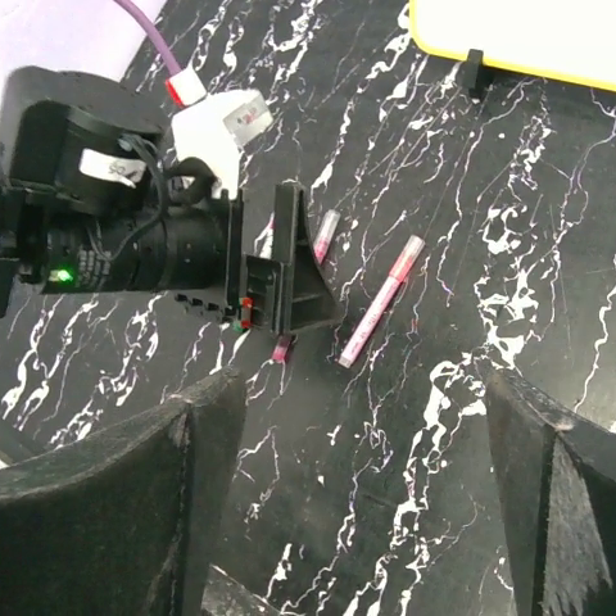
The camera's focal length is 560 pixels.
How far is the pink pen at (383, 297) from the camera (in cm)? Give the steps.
Physical size ~ 12.1 cm
Edge pixels: (342, 366), (419, 238)
Apparent size = sqrt((419 - 342)**2 + (366 - 238)**2) = 149 px
Depth = focal length * physical size / apparent size = 560 * 12.1 / 149 = 45.5 cm
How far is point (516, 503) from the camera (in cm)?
11.3
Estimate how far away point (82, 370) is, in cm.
56.7
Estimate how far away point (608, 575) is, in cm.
6.8
